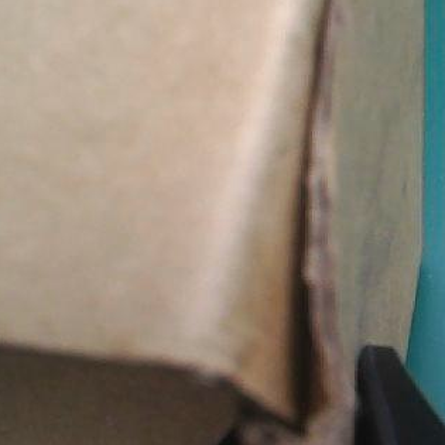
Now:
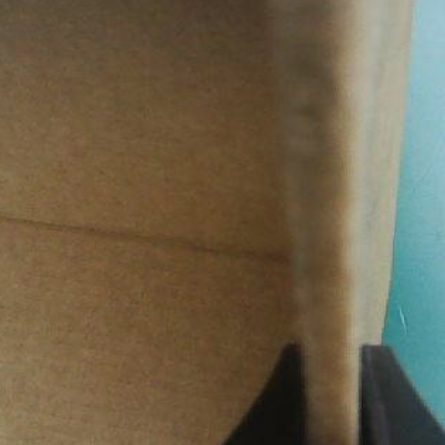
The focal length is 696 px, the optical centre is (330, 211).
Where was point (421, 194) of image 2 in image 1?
out of view
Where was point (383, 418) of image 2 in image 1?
on the gripper
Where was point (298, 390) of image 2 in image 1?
on the gripper
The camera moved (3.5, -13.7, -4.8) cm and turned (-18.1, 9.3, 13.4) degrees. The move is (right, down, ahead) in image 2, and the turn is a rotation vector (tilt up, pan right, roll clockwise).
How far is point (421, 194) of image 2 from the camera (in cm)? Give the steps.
Match in image 1: out of view, so can't triangulate
Depth by eye ≈ 29.7 cm
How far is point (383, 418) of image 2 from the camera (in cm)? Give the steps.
Match in image 1: it moves with the camera, so can't triangulate
Depth by eye ≈ 9.3 cm
